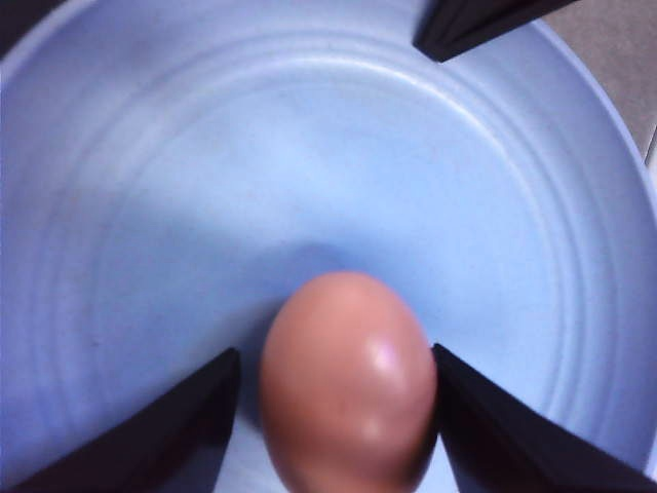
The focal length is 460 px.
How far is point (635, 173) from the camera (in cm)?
15.3
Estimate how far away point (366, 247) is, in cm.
14.5
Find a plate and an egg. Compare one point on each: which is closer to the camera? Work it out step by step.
Plate: pixel (208, 154), depth ≈ 13.1 cm
Egg: pixel (350, 375), depth ≈ 9.7 cm
Compare the depths: 9.7 < 13.1
Closer: egg
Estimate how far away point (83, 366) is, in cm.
11.6
